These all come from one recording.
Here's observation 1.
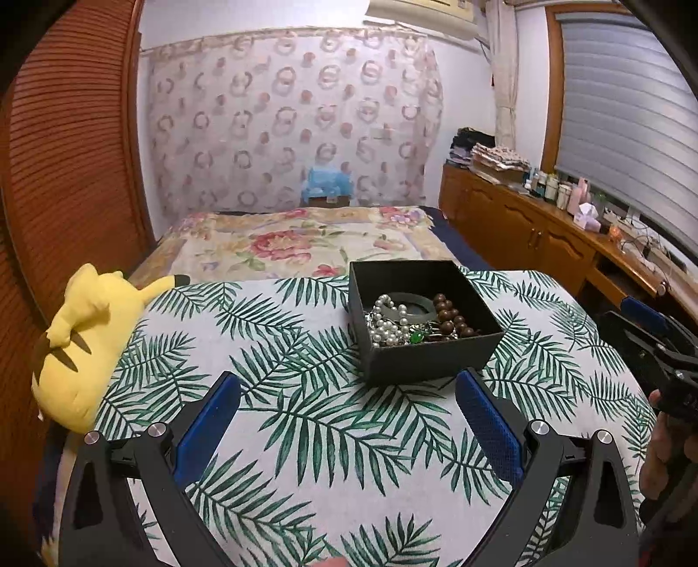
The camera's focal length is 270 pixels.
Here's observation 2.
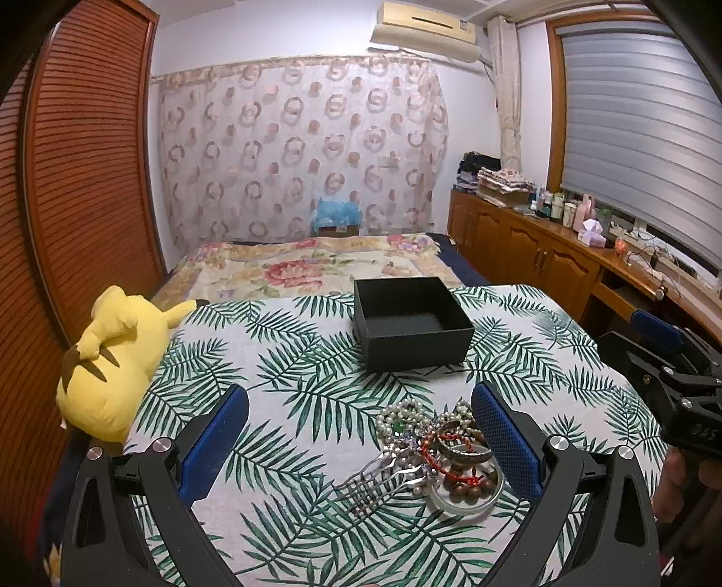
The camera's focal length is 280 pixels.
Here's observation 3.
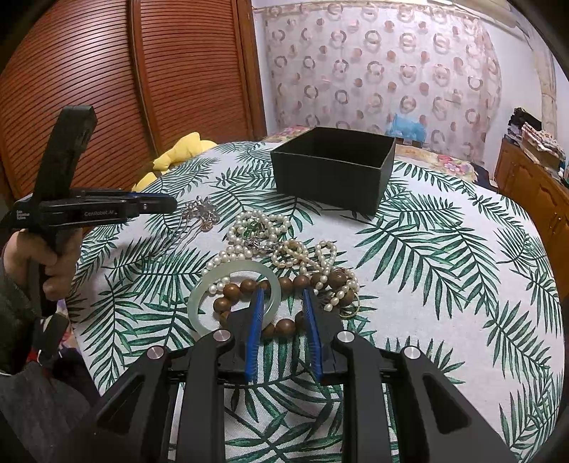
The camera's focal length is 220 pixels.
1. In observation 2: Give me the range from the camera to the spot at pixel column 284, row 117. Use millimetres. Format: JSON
{"answer_mm": 1640}
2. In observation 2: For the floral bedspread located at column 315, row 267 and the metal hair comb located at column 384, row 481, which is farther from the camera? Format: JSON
{"answer": "floral bedspread"}
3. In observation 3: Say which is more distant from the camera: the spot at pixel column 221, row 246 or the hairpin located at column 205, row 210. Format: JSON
{"answer": "hairpin located at column 205, row 210"}
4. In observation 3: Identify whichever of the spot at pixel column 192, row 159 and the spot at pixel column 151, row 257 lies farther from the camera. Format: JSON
{"answer": "spot at pixel column 192, row 159"}
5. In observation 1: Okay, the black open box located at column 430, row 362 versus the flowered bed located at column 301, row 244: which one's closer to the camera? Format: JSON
{"answer": "black open box"}
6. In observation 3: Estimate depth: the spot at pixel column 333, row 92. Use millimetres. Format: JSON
{"answer_mm": 1711}
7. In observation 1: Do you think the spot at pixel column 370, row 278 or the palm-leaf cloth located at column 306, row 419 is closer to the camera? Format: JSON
{"answer": "palm-leaf cloth located at column 306, row 419"}
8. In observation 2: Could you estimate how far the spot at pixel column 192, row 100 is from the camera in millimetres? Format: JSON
{"answer_mm": 1357}
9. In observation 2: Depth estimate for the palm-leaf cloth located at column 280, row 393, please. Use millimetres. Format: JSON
{"answer_mm": 291}
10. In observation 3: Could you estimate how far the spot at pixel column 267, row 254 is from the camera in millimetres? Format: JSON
{"answer_mm": 199}
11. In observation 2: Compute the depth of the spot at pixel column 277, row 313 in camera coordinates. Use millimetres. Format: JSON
{"answer_mm": 418}
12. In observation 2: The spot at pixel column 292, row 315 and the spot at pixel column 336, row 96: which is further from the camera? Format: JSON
{"answer": "spot at pixel column 336, row 96"}
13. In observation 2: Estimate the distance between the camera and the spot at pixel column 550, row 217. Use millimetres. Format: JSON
{"answer_mm": 1469}
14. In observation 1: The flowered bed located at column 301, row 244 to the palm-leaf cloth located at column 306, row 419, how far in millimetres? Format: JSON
{"answer_mm": 948}
